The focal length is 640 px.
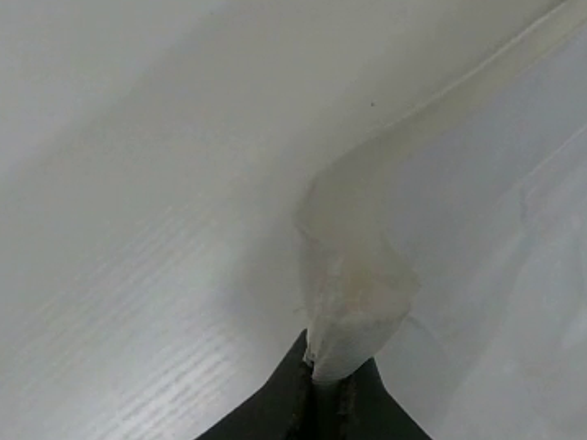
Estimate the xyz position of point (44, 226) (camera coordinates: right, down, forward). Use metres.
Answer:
(-0.114, 0.004, 0.308)

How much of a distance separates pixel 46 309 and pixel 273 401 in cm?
23.5

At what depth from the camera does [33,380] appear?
305mm

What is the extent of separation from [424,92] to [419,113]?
0.01 m

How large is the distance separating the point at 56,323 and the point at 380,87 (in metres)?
0.19

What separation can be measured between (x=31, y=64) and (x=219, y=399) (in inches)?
6.98

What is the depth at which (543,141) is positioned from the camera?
0.29 m

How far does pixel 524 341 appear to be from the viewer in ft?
0.97

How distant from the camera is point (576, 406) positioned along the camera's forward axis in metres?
0.29

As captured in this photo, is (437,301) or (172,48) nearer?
(437,301)

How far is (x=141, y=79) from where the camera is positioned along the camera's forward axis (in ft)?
1.02

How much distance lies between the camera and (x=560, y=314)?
0.969 feet

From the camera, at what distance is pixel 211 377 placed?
304 mm

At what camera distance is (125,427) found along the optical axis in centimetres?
30.3

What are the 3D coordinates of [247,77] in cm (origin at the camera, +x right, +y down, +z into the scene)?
(-2.1, -6.6, 31.1)

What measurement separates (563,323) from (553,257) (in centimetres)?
3.2

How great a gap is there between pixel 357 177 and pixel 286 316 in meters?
0.07

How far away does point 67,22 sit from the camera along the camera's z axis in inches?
12.33

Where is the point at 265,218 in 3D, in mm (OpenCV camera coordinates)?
(-12, 0, 308)
